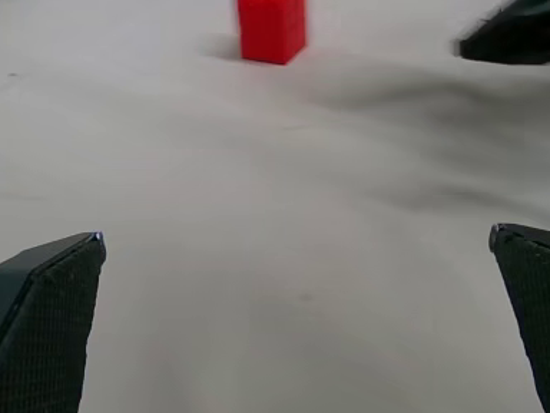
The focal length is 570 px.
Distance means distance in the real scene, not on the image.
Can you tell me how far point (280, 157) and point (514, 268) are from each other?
0.16m

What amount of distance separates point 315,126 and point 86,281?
0.19 m

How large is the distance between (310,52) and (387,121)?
0.10 m

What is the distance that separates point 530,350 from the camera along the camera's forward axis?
91 mm

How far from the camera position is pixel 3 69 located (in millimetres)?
357

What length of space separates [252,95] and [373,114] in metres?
0.07

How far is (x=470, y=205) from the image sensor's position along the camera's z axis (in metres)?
0.21

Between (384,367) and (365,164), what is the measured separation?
103mm

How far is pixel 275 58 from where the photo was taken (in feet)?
1.07

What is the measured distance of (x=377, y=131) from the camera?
258 millimetres

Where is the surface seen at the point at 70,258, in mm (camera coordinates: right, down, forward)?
(-31, 8, 85)

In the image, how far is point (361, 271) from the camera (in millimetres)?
188

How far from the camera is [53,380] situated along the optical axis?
74 mm

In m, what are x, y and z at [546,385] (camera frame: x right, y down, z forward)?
(0.041, 0.027, 0.086)

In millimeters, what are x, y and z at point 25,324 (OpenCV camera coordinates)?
(-31, 15, 67)

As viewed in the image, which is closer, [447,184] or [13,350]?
[13,350]

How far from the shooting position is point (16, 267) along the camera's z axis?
78 mm

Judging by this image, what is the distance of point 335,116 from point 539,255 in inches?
7.53

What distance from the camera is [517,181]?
0.22 metres
